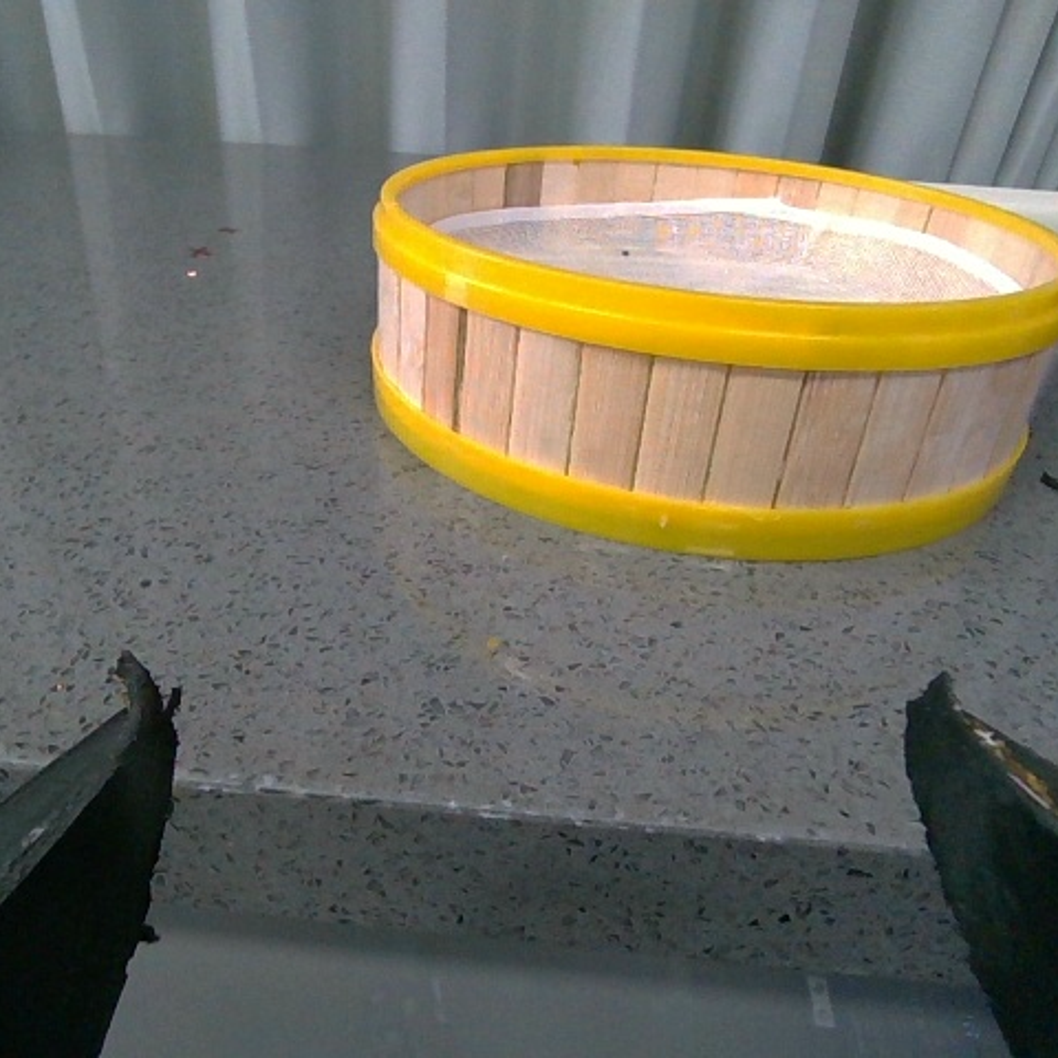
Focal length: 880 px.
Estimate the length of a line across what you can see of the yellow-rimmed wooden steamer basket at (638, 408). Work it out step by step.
Real size: about 18.6 cm
Edge pixels: (381, 314), (1037, 392)
Size in the image = sqrt((1037 - 381)^2 + (392 - 314)^2) = 661 px
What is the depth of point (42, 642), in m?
0.193
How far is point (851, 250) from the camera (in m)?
0.359
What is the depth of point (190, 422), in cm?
28.8
